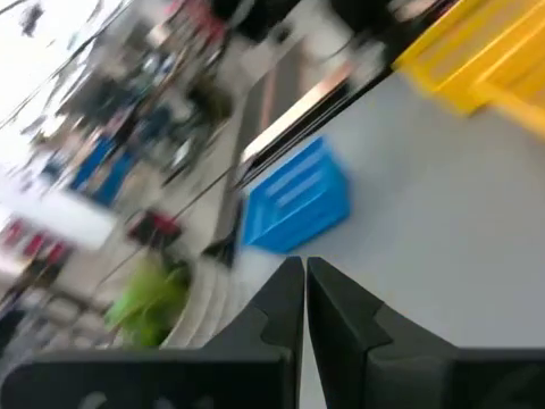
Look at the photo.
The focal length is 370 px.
Query: Camera distance of the point at (x=203, y=88)? No need to be exact. Write numbers in words.
Result: four thousand two hundred millimetres
Query: Estimate, in the real 3D scene, the distance from the point at (x=66, y=94) to the point at (x=422, y=253). No need to be exact. Write numbers in words.
Result: four thousand ninety-eight millimetres
Query: Is the point at (x=474, y=257) farther from the camera than the point at (x=447, y=52)?
Result: no
Query: How far does the point at (x=203, y=88) sit from the point at (x=474, y=257)? No need to be exact. Write numbers in words.
Result: four thousand two hundred forty millimetres
Query: The point at (x=97, y=93) nearer to the lens than the point at (x=422, y=253)?
Result: no
Query: Need to know the nearer one: the point at (x=66, y=94) or the point at (x=499, y=115).
Result: the point at (x=499, y=115)
